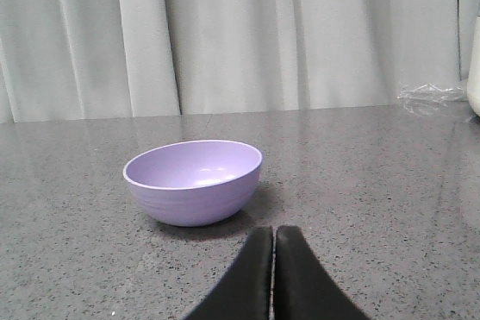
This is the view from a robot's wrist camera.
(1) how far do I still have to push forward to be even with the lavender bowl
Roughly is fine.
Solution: approximately 33 centimeters
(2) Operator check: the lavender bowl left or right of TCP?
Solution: left
